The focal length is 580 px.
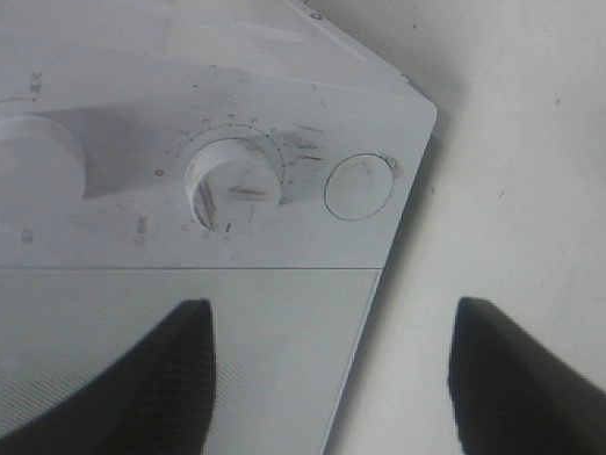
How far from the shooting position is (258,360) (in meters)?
0.312

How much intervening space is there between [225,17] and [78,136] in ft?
0.413

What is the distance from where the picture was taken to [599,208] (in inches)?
8.02

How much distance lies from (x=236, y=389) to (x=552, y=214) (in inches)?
7.29

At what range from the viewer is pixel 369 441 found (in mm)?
338

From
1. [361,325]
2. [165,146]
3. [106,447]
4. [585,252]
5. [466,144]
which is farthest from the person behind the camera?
[361,325]

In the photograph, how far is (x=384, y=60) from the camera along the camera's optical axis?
323 mm

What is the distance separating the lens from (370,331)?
34.4 cm

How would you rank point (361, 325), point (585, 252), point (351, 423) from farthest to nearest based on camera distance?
point (351, 423) → point (361, 325) → point (585, 252)

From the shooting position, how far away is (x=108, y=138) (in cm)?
22.3

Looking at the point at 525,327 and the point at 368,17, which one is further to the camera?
the point at 368,17

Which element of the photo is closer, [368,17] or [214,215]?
[214,215]

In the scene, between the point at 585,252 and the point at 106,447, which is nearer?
the point at 106,447

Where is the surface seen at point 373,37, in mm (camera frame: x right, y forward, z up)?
(45, 369, 123)

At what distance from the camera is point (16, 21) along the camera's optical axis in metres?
0.202

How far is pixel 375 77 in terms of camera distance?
28.1cm

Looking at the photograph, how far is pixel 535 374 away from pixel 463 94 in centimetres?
21.6

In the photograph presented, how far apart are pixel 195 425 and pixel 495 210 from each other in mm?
181

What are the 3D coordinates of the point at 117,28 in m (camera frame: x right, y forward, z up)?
(-0.073, 0.230, 0.079)

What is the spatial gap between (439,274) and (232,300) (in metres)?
0.102

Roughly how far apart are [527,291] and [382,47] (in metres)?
0.190

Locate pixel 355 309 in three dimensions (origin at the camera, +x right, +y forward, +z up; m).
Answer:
(0.029, 0.314, -0.044)

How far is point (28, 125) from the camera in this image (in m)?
0.202
